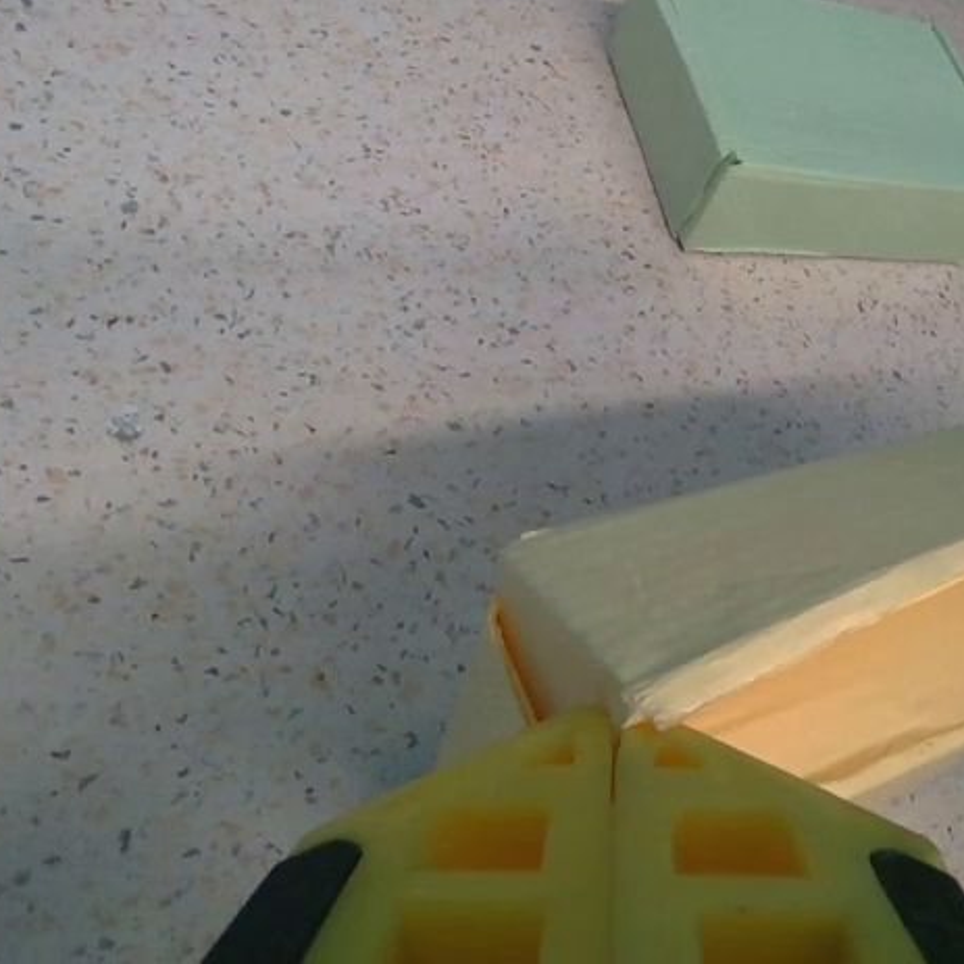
To set a sponge in the opposite half of the image from the part of the paper box near (850, 615), should the robot put it in the left or right half?
left
If you stood where the camera is, facing the same way, which way, right or left, would you turn your head to look straight at the paper box near (850, 615)?
right
